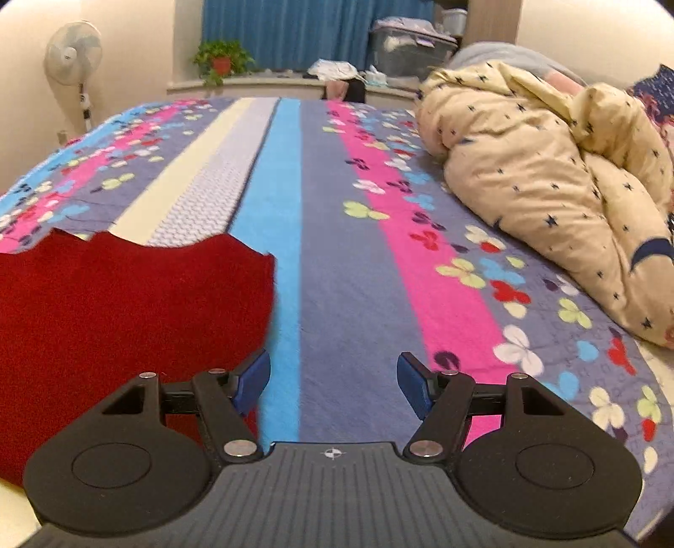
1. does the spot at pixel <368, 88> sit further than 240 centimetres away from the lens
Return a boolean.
False
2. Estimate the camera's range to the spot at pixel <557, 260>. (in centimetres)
About 44.7 centimetres.
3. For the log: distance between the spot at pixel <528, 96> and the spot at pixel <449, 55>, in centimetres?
About 161.6 centimetres.
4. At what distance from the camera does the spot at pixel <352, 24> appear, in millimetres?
About 1828 millimetres.
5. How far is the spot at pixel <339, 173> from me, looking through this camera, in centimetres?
About 64.0 centimetres.
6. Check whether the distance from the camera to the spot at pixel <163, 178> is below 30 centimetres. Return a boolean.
False
